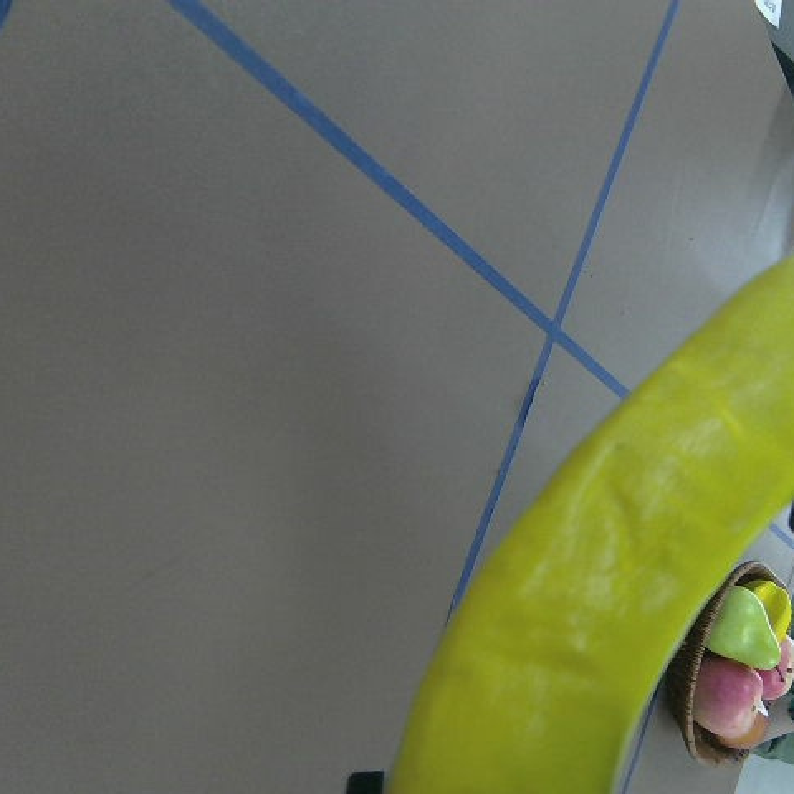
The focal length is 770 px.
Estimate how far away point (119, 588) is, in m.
0.35
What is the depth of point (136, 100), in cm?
31.8
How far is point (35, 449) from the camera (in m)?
0.31
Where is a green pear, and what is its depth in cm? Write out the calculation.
Pixel: (741, 632)
Endpoints: (716, 615), (777, 638)
Size in pixels = √((777 - 716)² + (638 - 615)²) = 65 px
True size ≈ 6.7 cm
Depth = focal length × true size / size in pixels = 770 × 6.7 / 65 = 79.4 cm
